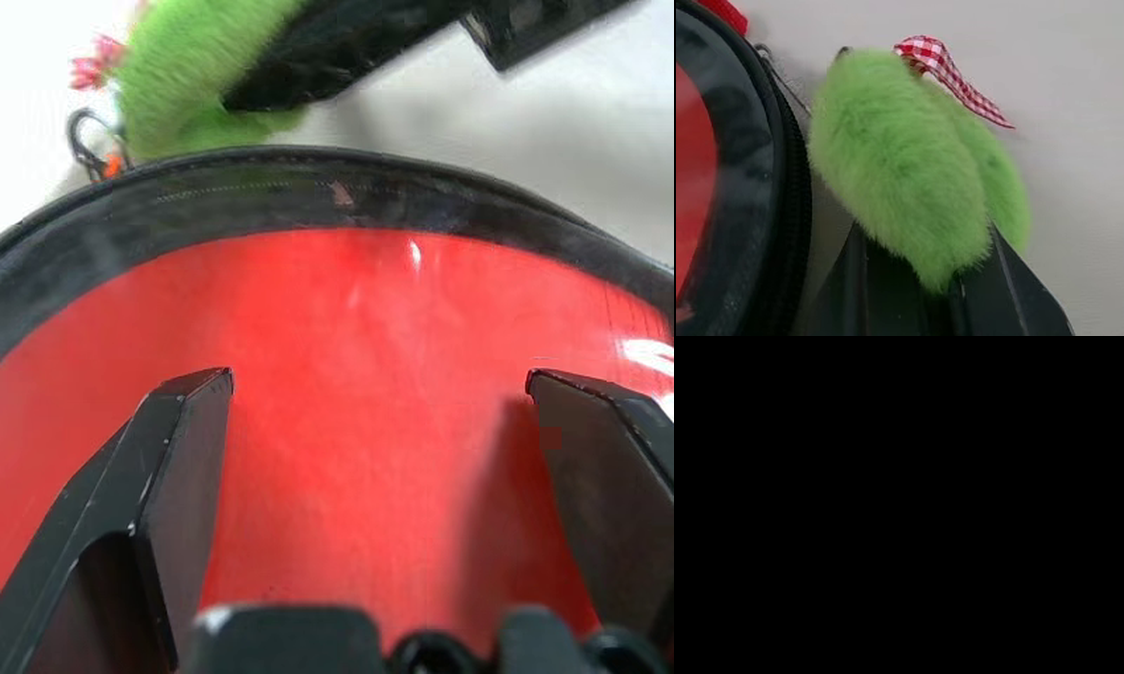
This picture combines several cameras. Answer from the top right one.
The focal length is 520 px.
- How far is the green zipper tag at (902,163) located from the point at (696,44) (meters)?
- Approx. 0.082 m.
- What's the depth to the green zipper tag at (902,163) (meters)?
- Approx. 0.069 m.
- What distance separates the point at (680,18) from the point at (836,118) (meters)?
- Approx. 0.082 m.
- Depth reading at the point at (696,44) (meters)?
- Approx. 0.125 m.
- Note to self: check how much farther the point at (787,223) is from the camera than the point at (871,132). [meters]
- Approx. 0.041 m.
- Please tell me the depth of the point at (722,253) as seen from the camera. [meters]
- Approx. 0.101 m.
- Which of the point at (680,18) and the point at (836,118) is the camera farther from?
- The point at (680,18).
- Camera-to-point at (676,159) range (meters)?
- Approx. 0.114 m.
